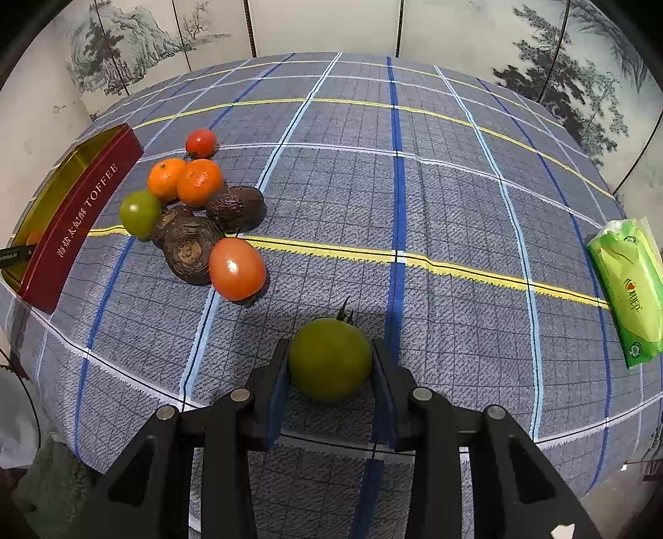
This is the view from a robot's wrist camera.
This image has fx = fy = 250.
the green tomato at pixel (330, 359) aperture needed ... 3.7 centimeters
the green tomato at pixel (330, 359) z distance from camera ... 9.5 centimeters
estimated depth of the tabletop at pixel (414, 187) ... 17.7 centimeters
